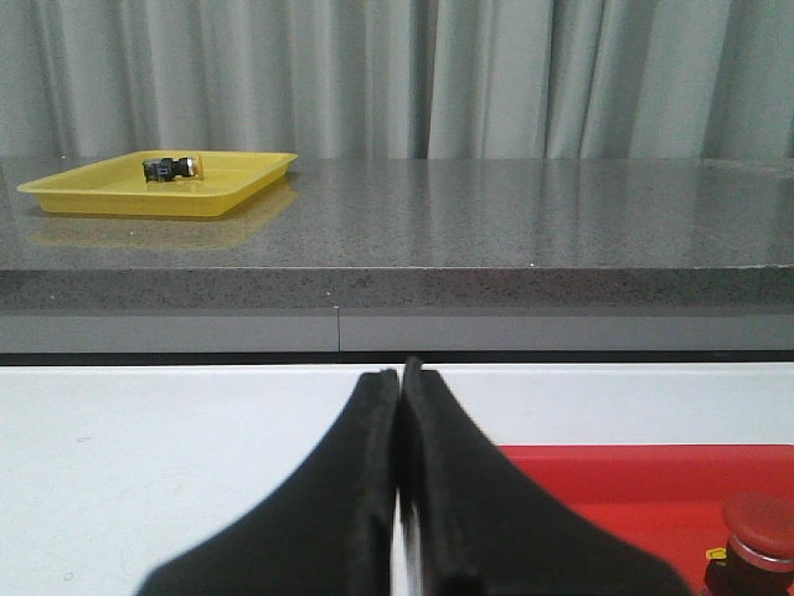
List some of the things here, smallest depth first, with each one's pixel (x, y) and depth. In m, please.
red tray: [666, 502]; 0.389 m
yellow tray: [112, 186]; 0.860 m

